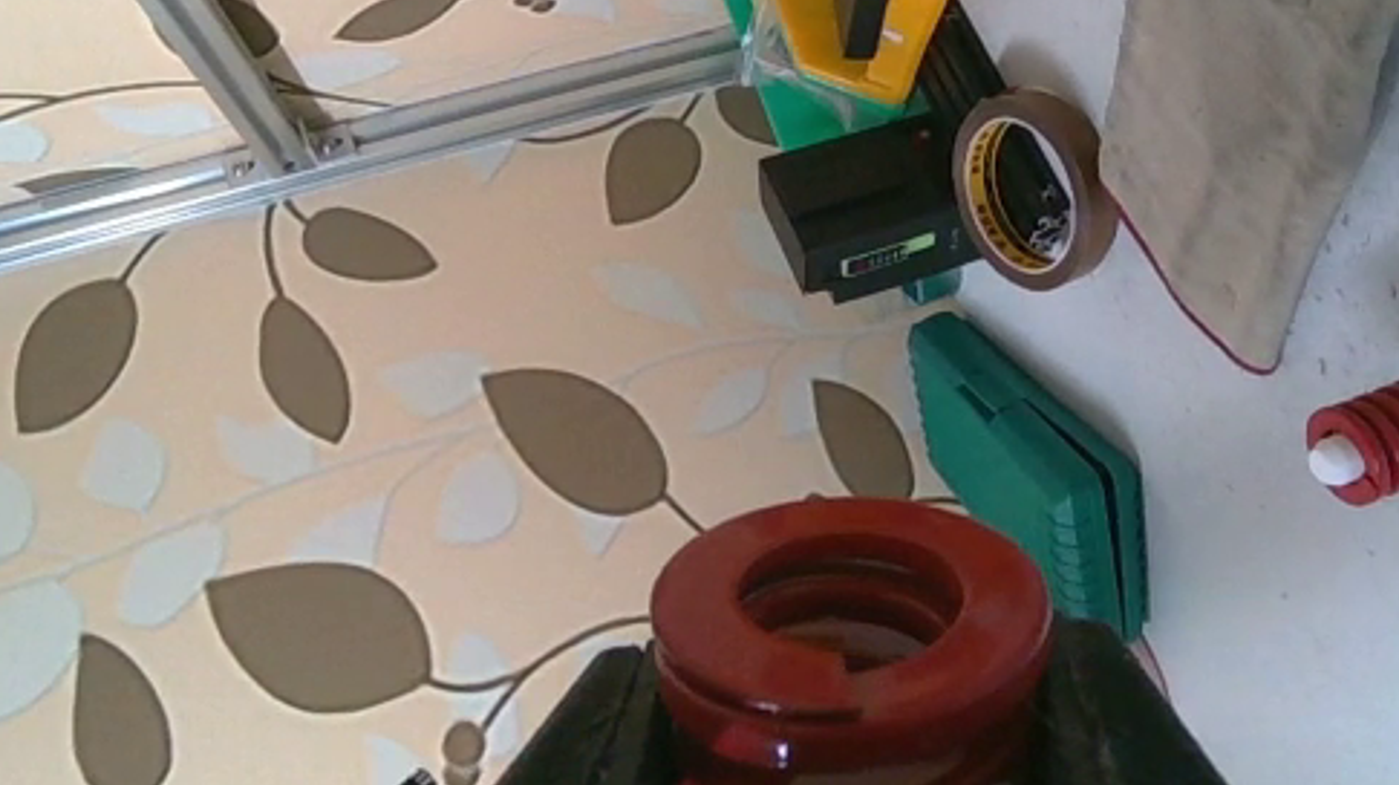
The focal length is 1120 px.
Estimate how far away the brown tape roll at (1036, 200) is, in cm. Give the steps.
Actual size ≈ 9.8 cm
Edge pixels: (1009, 94), (1058, 288)
Size in the image = √((1058 − 1009)² + (288 − 94)²) = 200 px
Distance from the camera = focal length × actual size / size in the image = 1120 × 9.8 / 200 = 54.9 cm
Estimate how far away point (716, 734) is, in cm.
7.8
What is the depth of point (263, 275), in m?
0.80
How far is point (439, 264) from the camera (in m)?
0.82
